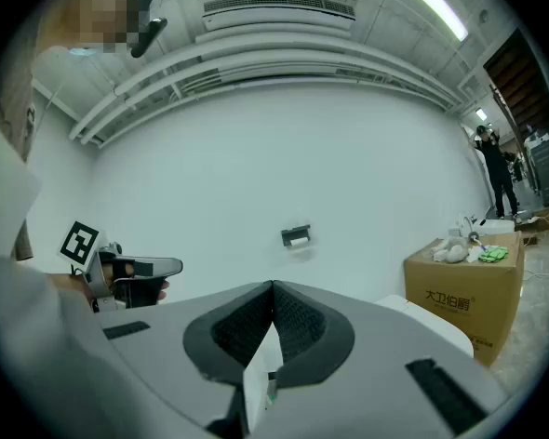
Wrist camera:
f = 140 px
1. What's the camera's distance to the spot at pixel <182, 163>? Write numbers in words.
Ninety-six centimetres.
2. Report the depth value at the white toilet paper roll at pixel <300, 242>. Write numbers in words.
Seventy-nine centimetres.
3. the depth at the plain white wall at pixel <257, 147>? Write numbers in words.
Ninety-eight centimetres.
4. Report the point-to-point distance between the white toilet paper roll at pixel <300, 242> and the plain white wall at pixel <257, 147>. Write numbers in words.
Seventy-five centimetres.
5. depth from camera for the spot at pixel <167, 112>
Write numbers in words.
One hundred five centimetres.
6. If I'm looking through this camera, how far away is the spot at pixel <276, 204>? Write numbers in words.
Ninety-two centimetres.
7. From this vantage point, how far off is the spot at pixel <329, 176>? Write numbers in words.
Ninety-six centimetres.
